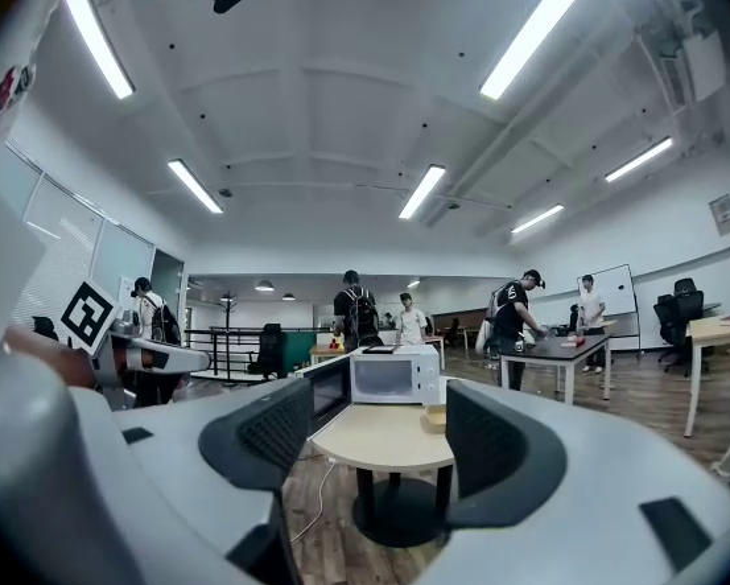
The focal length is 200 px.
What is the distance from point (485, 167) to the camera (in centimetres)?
252.6

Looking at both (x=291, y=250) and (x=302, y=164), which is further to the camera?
(x=291, y=250)

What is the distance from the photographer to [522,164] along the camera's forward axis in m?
2.396

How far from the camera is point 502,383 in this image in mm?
1793

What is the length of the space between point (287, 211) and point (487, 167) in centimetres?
394.0

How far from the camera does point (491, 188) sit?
311.9 cm

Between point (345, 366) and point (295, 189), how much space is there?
12.408 ft

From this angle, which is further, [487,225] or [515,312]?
[487,225]

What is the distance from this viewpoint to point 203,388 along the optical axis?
9.207 ft

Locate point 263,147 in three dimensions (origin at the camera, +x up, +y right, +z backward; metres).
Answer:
(2.238, -1.622, -2.515)

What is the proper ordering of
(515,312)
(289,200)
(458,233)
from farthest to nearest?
1. (458,233)
2. (289,200)
3. (515,312)

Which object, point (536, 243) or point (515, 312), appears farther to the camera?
point (536, 243)

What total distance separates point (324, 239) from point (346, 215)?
2.451 ft

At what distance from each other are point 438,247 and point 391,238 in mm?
1206

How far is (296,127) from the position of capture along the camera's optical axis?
2.260 meters

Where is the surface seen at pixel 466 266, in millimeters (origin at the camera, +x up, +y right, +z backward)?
(646, 2526, -4574)

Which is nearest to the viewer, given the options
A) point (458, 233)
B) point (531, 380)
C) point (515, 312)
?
point (515, 312)

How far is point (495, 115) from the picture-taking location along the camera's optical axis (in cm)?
172.8

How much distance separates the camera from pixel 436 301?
6.146 meters

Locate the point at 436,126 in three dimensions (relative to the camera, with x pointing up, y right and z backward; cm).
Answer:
(232.3, 96.9, -216.9)

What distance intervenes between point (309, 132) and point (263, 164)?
1.051 meters

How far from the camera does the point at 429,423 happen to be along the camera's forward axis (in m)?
0.655

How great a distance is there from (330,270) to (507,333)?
10.649 feet
